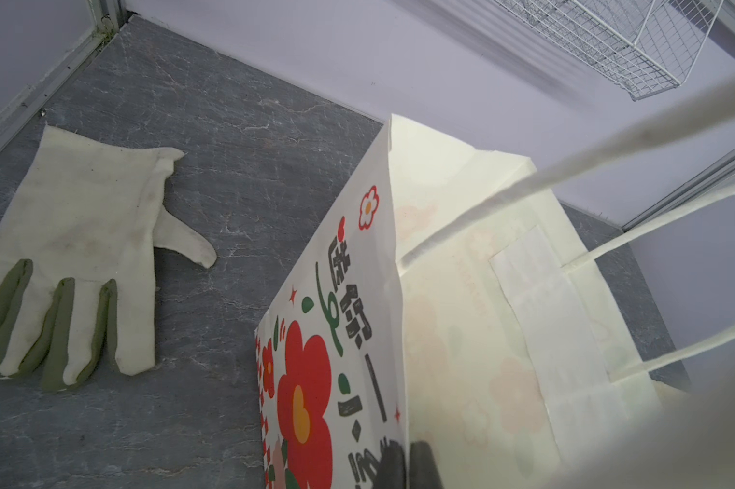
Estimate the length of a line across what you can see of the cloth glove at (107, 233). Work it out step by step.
Real span ~ 24.3 cm
Endpoints: (31, 371), (155, 148)
Apparent span = sqrt((155 - 31)**2 + (371 - 148)**2) = 255 px
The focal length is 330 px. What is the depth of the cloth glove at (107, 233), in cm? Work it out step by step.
Distance = focal length * real span / apparent span = 330 * 24.3 / 255 = 31.4 cm
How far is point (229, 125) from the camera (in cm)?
46.4
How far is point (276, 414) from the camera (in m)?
0.220
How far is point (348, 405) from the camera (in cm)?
12.8
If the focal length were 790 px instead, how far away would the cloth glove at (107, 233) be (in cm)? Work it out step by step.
Distance = focal length * real span / apparent span = 790 * 24.3 / 255 = 75.3 cm
